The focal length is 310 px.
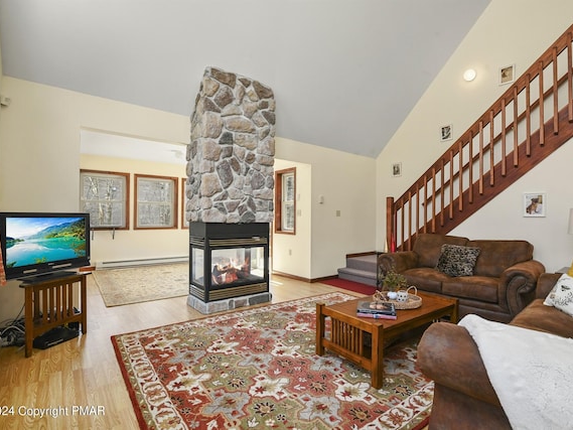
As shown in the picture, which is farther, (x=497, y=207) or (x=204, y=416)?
(x=497, y=207)

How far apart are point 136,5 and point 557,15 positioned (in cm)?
548

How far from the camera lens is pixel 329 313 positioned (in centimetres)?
246

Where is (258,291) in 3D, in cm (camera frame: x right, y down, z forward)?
(-37, 104, 426)

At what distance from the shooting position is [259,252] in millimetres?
4357

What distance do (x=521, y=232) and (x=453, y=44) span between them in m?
3.25

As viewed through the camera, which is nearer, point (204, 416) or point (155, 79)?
point (204, 416)

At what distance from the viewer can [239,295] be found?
160 inches

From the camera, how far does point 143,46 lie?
3.38m

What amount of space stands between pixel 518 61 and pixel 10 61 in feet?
20.9

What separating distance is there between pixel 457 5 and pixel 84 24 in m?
4.88

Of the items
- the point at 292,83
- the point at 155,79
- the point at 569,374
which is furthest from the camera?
the point at 292,83

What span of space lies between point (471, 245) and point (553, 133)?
165 centimetres

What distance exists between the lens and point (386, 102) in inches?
210

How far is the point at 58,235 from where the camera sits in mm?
3035

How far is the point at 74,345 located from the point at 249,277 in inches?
78.0

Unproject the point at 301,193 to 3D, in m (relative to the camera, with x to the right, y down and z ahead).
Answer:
(0.28, -0.38, 5.64)

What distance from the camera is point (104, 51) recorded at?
3.30 meters

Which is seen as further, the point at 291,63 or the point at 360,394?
the point at 291,63

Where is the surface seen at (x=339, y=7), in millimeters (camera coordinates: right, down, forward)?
(653, -2514, 3758)

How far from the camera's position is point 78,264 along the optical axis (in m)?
3.18

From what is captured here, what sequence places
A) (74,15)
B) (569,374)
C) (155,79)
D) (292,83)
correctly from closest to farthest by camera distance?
(569,374) < (74,15) < (155,79) < (292,83)

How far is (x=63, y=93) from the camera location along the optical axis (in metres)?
3.44
